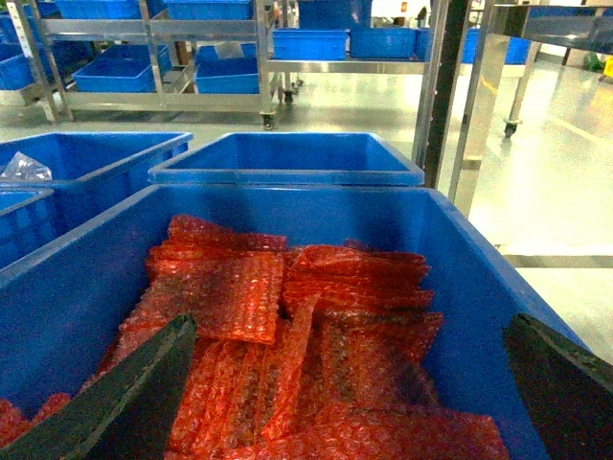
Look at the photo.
Query: How far is the point at (312, 441) from me, looking through this camera?
Options: 39.6 centimetres | 71.9 centimetres | 21.8 centimetres | 130.5 centimetres
Result: 21.8 centimetres
Query: 60 centimetres — is the point at (173, 313) closer than that to the camera?
Options: No | Yes
Result: Yes
Query: I'd like the distance from the camera to the point at (280, 441).
Options: 22.3 centimetres | 11.2 centimetres | 5.7 centimetres | 2.9 centimetres
Result: 22.3 centimetres
Query: In this picture, how far from the camera is the point at (46, 321)?
Options: 27.3 centimetres | 9.1 centimetres | 15.7 centimetres
Result: 27.3 centimetres
